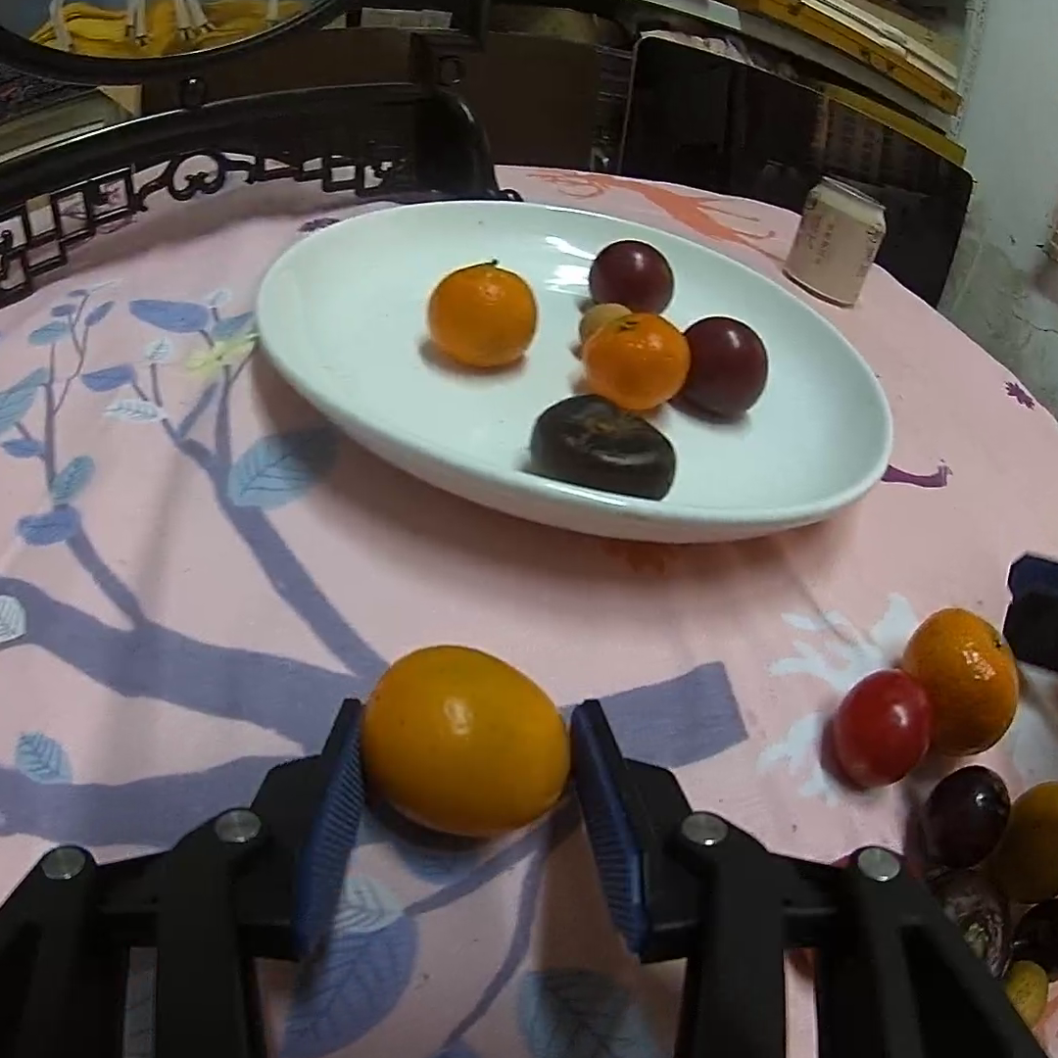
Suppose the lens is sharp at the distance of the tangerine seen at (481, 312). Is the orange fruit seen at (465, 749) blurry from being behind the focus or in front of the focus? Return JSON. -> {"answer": "in front of the focus"}
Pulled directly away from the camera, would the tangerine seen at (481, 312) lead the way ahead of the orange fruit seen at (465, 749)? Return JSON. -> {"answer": "yes"}
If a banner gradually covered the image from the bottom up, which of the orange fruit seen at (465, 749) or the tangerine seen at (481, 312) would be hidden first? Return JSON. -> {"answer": "the orange fruit"}
